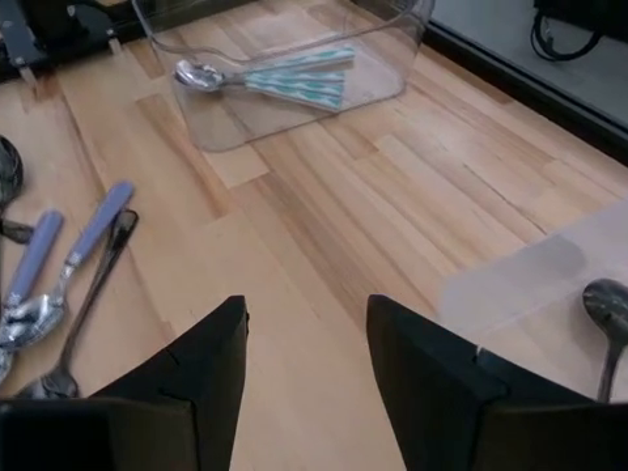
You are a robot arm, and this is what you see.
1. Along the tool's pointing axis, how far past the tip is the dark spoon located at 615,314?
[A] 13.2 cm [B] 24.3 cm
A
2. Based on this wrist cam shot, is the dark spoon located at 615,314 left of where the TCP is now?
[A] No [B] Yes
A
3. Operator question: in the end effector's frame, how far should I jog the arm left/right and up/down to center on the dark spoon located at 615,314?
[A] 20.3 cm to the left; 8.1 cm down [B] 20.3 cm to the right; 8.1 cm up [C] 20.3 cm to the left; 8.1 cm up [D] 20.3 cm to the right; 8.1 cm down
D
